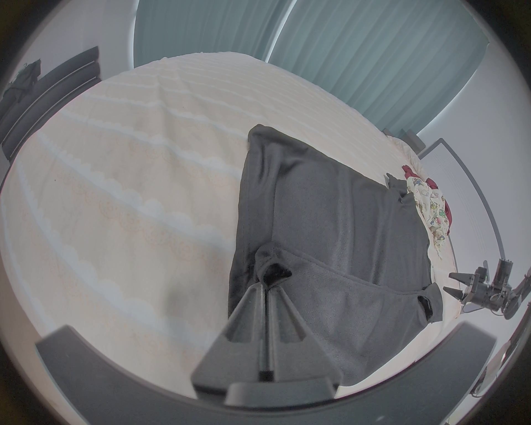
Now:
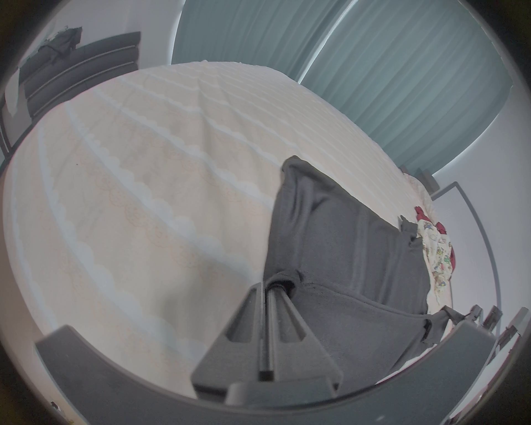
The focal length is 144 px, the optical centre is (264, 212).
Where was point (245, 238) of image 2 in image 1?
[214, 209]
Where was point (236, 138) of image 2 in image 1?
[198, 120]
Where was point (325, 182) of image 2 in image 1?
[295, 145]
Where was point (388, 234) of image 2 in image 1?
[375, 191]
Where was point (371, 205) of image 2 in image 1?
[352, 165]
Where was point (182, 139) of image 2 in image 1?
[145, 132]
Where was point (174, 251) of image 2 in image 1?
[146, 233]
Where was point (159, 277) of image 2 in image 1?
[134, 259]
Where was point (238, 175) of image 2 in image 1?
[202, 152]
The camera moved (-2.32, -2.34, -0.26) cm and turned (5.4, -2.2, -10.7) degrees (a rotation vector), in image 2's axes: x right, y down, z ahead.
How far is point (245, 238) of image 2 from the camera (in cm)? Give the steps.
Match in image 1: (214, 209)
Lens distortion: small
Corrected for the turn = (214, 209) rotated by (-5.4, 2.2, 10.7) degrees = (220, 214)
Shift in x = 220 - 245 = -25 px
Pixels from centre = 220 - 264 = -44 px
Depth = (focal length * move right - pixels from centre * move ahead) / shift = (144 * (-2.32) - (-44) * (-0.26)) / (-25) = (-334.08 - 11.44) / (-25) = -345.52 / (-25) = 13.8 cm
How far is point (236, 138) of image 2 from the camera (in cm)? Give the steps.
Match in image 1: (198, 120)
Lens distortion: too large to triangulate
Estimated depth: about 19.8 cm
